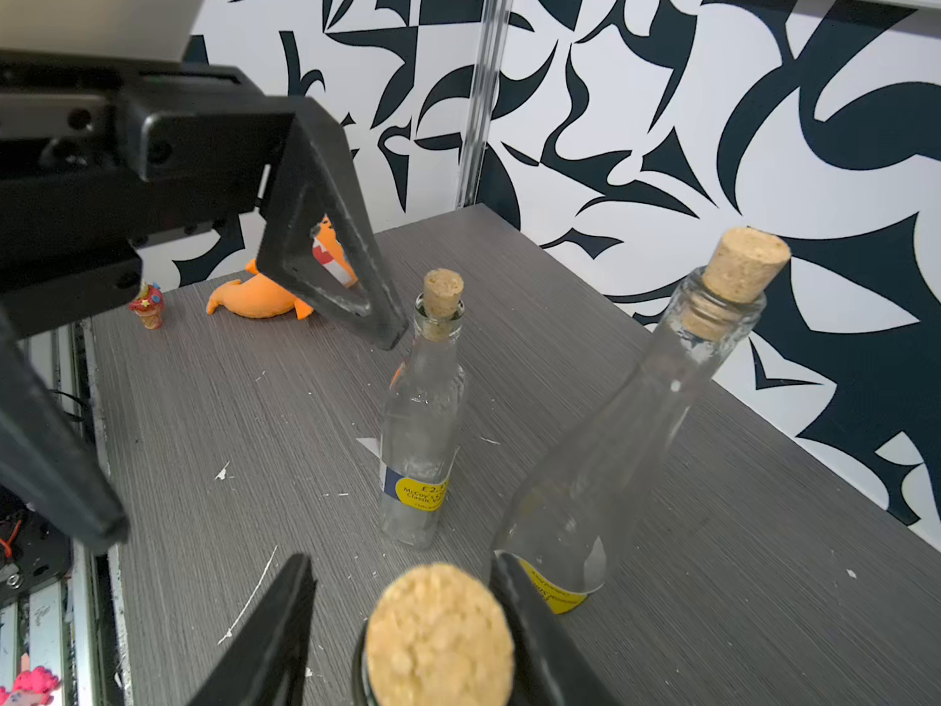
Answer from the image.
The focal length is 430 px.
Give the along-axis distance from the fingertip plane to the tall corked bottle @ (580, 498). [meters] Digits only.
0.109
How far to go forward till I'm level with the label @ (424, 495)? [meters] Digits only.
0.172
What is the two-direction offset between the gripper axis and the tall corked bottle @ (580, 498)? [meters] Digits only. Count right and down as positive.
0.093, 0.095
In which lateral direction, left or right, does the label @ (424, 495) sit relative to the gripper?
right
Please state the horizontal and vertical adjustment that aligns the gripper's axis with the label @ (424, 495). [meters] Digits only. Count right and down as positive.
0.010, 0.160
